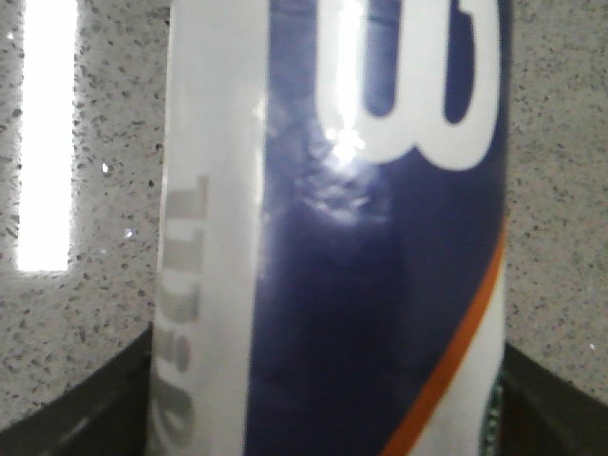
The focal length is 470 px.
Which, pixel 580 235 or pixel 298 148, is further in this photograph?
pixel 580 235

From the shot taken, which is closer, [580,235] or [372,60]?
[372,60]

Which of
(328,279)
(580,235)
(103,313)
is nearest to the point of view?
(328,279)

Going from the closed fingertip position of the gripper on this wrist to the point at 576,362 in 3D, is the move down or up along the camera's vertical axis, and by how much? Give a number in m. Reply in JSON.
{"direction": "down", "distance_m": 0.037}

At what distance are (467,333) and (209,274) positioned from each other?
1.50 inches

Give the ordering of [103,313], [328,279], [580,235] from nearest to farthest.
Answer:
[328,279]
[103,313]
[580,235]

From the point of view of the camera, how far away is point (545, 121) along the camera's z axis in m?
0.216

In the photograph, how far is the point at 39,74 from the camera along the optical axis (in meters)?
0.155

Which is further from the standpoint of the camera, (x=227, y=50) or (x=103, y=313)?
(x=103, y=313)

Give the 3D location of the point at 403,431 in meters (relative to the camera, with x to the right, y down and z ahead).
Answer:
(0.014, 0.029, 0.064)

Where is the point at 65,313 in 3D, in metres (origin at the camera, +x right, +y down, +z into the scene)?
(-0.079, 0.032, 0.159)

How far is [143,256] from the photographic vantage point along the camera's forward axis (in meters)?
0.165

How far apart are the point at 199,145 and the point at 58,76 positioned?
11.7 cm

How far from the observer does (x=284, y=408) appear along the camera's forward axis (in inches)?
2.51

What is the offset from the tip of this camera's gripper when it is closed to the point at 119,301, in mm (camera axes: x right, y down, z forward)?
(-66, -3, 47)

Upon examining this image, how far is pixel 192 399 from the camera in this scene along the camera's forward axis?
68 mm

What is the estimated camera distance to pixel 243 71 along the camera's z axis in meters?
0.065

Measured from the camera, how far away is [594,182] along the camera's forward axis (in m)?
0.225

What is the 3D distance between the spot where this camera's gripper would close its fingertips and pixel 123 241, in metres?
0.083

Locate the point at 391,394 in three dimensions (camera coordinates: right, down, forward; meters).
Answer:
(0.013, 0.025, 0.065)

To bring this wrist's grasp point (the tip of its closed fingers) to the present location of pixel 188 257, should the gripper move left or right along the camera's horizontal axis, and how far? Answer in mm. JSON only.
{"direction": "left", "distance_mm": 20}

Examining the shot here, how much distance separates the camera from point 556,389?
70mm

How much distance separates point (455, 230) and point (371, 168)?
16 millimetres

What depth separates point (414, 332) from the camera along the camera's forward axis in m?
0.065

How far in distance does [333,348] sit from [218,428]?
20mm

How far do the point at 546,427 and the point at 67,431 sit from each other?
0.207ft
